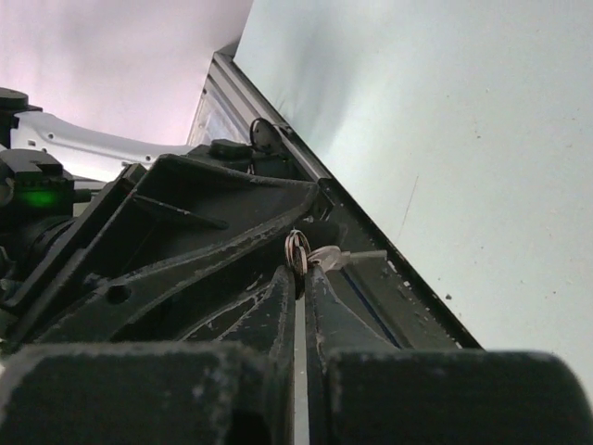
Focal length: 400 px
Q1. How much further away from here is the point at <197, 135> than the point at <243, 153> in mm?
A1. 327 mm

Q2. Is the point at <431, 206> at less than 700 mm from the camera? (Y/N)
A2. Y

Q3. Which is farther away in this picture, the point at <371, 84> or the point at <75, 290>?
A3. the point at <371, 84>

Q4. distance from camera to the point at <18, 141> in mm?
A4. 430 mm

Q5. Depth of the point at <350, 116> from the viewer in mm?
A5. 462 mm

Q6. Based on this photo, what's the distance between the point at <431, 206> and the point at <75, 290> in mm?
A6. 318 mm

